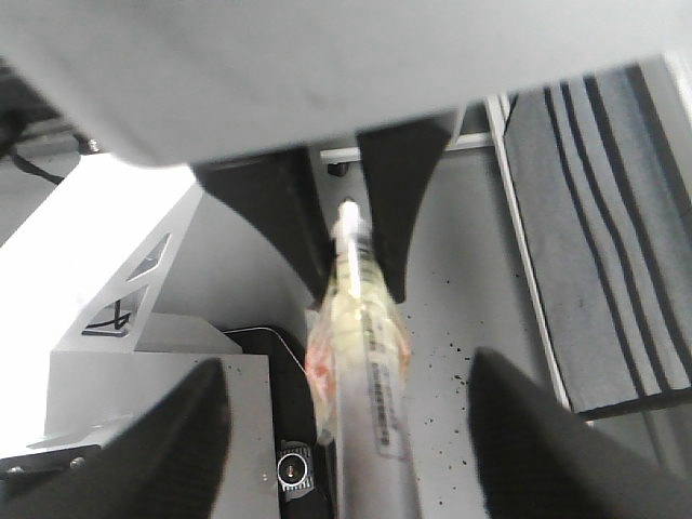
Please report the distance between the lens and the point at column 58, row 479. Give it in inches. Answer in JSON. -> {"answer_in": 2.8}
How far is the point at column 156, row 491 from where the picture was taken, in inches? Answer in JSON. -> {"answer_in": 2.9}
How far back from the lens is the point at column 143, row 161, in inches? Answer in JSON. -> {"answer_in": 2.2}
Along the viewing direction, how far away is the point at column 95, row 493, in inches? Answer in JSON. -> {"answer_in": 2.6}
